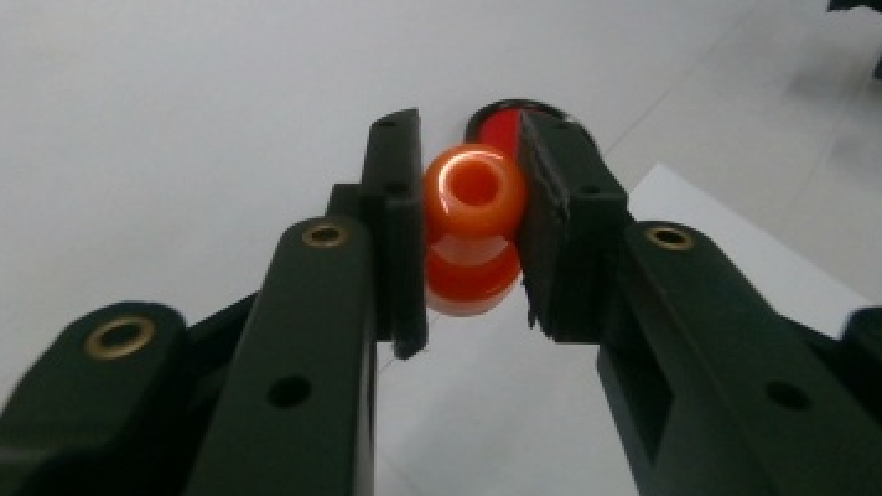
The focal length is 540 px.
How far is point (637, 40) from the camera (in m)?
0.363
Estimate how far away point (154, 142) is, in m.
0.235
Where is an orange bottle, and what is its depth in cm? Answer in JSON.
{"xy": [471, 177], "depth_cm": 10.5}
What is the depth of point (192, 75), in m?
0.265
